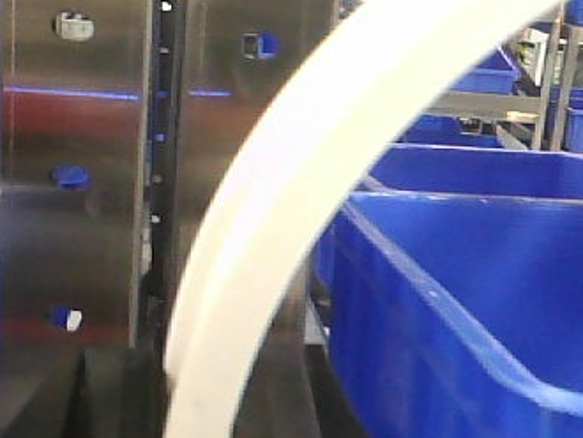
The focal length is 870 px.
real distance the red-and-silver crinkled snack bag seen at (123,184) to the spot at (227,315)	red-and-silver crinkled snack bag not found
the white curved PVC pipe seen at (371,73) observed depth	3 inches
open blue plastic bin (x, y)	(548,354)
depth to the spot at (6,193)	11 inches
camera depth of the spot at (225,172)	10 inches
